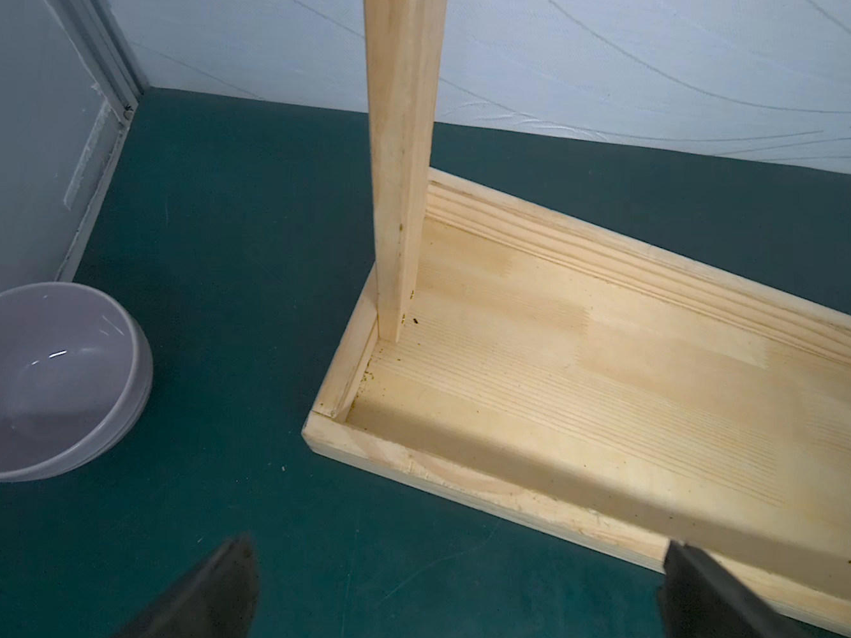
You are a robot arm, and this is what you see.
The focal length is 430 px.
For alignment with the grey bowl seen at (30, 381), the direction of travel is left.
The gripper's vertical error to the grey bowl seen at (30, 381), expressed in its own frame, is 76 millimeters down.
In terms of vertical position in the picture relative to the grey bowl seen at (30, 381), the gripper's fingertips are further down.
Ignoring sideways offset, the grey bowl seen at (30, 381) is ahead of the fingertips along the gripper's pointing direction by 185 millimeters.
